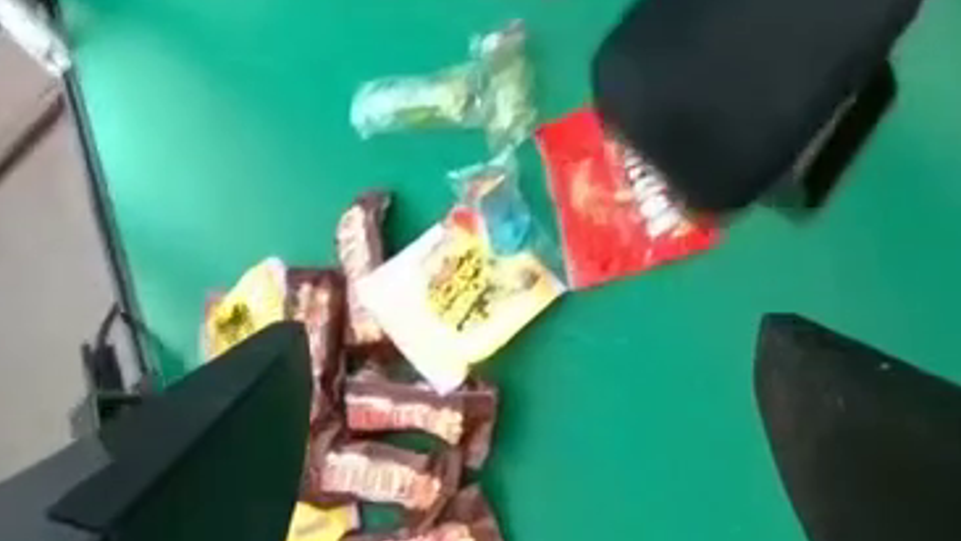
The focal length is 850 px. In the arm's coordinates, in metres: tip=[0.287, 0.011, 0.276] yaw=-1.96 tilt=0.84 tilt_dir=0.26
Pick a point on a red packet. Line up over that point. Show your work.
Red packet: pixel (628, 229)
Going straight down, the gripper lands at: (878, 424)
Offset right in the picture: about -0.094 m
Offset up in the picture: about 0.090 m
Picture right, in the arm's axes = (cos(yaw), sin(yaw)) = (cos(-1.96), sin(-1.96)) = (-0.379, -0.925)
Picture up, in the arm's axes = (-sin(yaw), cos(yaw)) = (0.925, -0.379)
Move = offset right * picture right + offset up * picture up = -0.094 * (-0.379, -0.925) + 0.090 * (0.925, -0.379) = (0.119, 0.053) m
New position = tip + move = (0.287, 0.011) + (0.119, 0.053) = (0.406, 0.064) m
Distance to move = sqrt(0.119^2 + 0.053^2) = 0.130 m
Lined up to begin with (within 0.02 m)? 0.130 >= 0.02, so no
